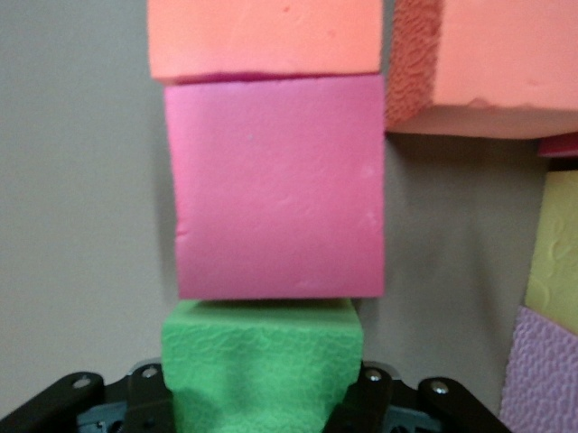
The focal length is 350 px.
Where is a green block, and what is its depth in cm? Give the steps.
Pixel: (259, 365)
Endpoints: (163, 367), (359, 365)
Size in the image = sqrt((359 - 163)^2 + (367 - 365)^2) = 196 px
True size: about 5.6 cm
Distance from the camera = focal length * true size / size in the image = 350 * 5.6 / 196 = 10.0 cm
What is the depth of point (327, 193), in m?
0.09
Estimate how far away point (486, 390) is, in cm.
16.0
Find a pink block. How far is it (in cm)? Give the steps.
Pixel: (277, 160)
Endpoints: (274, 81), (279, 296)
Size in the image = sqrt((279 - 274)^2 + (296 - 81)^2) = 215 px
True size: about 5.8 cm
Distance from the camera = focal length * true size / size in the image = 350 * 5.8 / 215 = 9.4 cm
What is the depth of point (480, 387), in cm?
16.0
